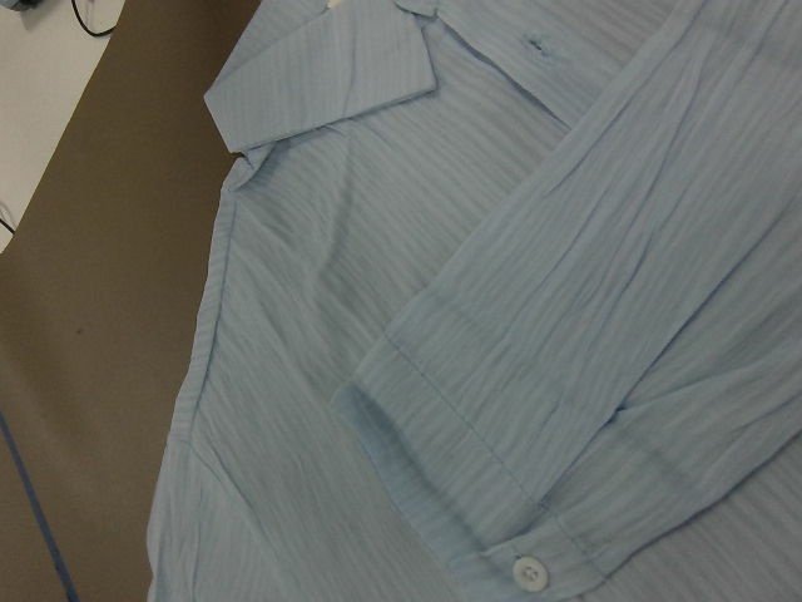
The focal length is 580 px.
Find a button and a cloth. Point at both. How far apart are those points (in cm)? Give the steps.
Button: at (530, 573), depth ≈ 20.8 cm
Cloth: at (572, 222), depth ≈ 20.8 cm
Difference across the image ≈ 12.7 cm
Depth difference = 20.8 - 20.8 = 0.0 cm
Distance = sqrt(difference across the image^2 + depth difference^2) = sqrt(12.7^2 + 0.0^2) = 12.7 cm
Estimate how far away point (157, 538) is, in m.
0.321
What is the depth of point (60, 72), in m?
0.609
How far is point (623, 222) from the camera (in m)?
0.199
